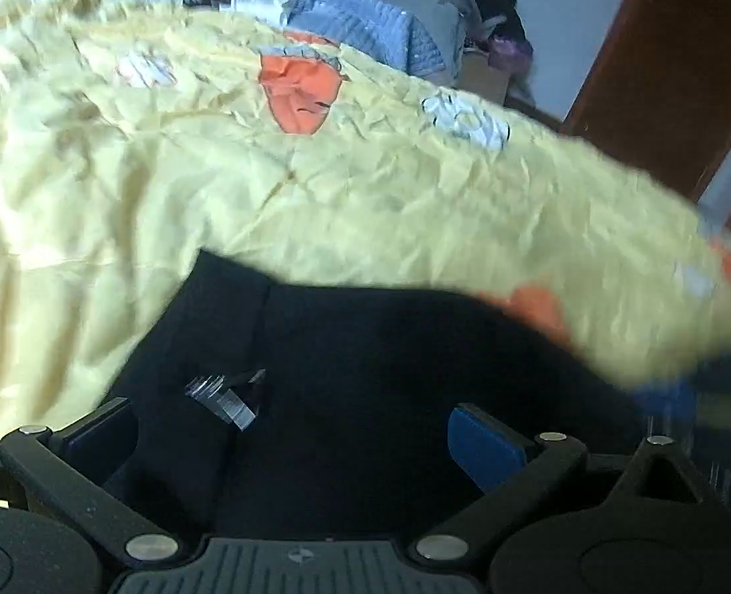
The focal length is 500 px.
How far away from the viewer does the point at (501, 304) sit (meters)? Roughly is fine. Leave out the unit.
0.30
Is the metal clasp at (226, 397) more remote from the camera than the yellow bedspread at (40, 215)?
No.
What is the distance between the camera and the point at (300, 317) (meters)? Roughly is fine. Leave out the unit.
0.24
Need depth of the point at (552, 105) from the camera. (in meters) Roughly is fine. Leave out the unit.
2.18
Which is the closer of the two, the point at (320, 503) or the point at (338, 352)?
point at (320, 503)
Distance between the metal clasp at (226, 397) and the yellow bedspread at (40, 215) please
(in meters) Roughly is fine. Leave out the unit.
0.16
